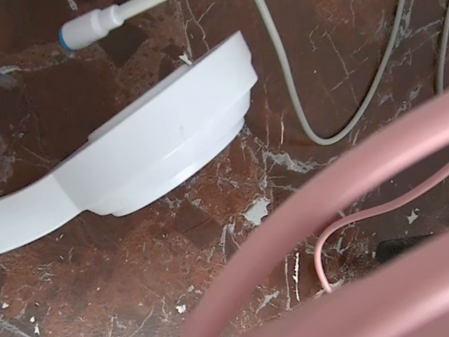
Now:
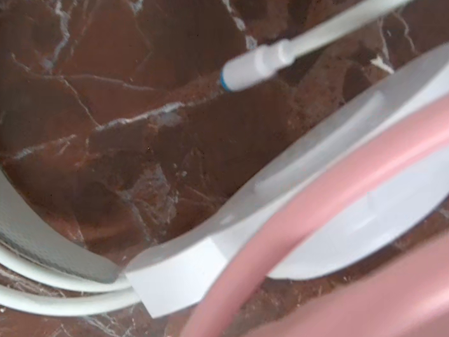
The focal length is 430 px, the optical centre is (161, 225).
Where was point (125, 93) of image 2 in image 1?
out of view
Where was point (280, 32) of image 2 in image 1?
hidden
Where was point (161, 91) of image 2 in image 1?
out of view
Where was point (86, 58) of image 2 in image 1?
out of view
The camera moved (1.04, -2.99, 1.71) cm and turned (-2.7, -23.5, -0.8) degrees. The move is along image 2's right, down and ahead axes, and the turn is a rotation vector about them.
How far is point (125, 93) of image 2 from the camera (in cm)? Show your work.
Same point in image 1: out of view, so can't triangulate
Estimated depth ≈ 20.0 cm
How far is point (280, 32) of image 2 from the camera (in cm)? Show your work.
Same point in image 1: hidden, so can't triangulate
Estimated depth ≈ 20.0 cm
